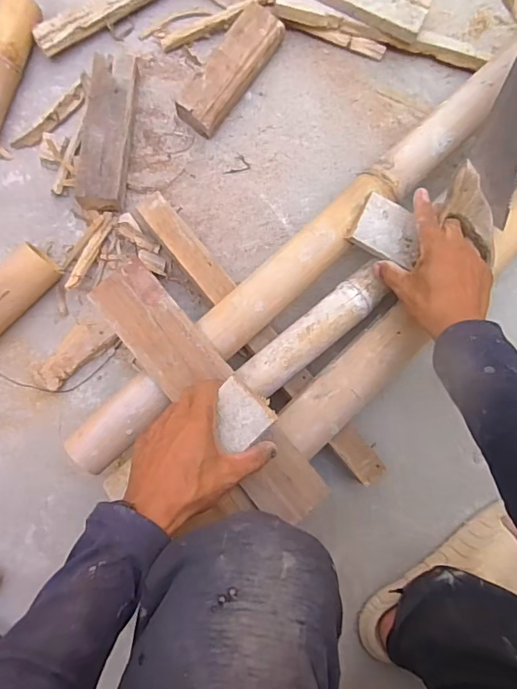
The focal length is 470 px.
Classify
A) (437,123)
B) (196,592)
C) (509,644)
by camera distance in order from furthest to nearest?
(437,123) > (509,644) > (196,592)

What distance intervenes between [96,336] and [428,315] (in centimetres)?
44.0

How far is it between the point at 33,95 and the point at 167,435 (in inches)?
23.06

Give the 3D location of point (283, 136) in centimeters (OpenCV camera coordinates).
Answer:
(3.8, -31.5, 71.2)

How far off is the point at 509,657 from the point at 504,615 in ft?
0.135

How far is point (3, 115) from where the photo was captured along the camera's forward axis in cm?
68.2

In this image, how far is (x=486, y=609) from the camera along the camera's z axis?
1.768ft

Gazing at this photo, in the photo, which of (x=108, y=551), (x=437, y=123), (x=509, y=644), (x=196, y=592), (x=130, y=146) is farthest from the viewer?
(x=130, y=146)

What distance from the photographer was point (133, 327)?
547 millimetres

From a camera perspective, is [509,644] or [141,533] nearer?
[141,533]

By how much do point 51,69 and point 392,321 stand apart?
0.625 m

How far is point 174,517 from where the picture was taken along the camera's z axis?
40.0 cm

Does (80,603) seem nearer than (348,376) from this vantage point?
Yes

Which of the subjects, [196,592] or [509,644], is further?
[509,644]

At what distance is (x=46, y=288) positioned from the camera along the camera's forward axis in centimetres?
65.0

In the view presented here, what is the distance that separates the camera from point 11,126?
691 mm

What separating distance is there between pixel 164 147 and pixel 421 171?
370 mm

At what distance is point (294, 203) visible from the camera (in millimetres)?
704

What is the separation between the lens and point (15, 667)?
310 mm

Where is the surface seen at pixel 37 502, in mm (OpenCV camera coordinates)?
(-313, 224, 667)

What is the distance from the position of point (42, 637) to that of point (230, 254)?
0.518 m

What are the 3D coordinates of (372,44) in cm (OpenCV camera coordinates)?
(17.1, -45.0, 70.4)

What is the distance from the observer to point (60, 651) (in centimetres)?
32.5
